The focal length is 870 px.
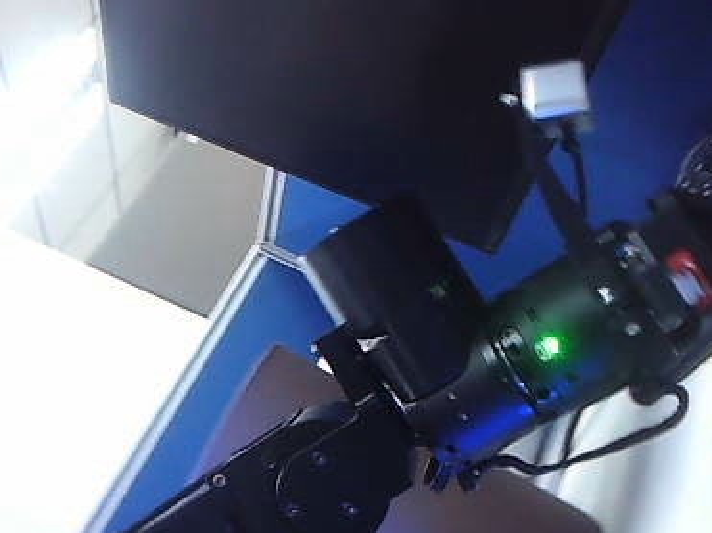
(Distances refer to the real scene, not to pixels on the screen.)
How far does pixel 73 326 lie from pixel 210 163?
60.4cm

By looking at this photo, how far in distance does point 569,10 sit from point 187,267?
181.8cm

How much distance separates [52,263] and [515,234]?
60.13 inches

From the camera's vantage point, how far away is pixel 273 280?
1.107 metres

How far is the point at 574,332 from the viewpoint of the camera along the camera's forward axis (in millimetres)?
333

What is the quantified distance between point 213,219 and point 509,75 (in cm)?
181.8

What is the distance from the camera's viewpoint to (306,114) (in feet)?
2.196

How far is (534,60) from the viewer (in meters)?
0.554

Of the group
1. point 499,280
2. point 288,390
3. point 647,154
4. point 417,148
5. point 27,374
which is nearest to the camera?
point 288,390

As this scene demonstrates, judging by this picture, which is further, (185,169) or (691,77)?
(185,169)

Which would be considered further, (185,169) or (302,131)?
(185,169)

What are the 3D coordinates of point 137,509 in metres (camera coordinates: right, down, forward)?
(-0.228, 0.252, 0.932)

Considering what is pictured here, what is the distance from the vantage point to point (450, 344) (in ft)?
1.178

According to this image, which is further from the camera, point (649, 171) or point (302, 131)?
point (649, 171)

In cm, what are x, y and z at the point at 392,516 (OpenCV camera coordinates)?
(2.2, 15.1, 53.6)

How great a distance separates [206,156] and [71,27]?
4.310 ft

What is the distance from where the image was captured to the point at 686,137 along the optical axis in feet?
2.401

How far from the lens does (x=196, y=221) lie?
7.597ft

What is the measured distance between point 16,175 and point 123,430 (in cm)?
182.3

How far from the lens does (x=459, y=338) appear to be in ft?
1.181

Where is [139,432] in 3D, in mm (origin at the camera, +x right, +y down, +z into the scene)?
(-237, 181, 975)

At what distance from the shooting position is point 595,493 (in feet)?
2.119

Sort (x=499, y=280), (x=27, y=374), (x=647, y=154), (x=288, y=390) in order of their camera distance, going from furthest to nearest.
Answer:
(x=27, y=374), (x=499, y=280), (x=647, y=154), (x=288, y=390)
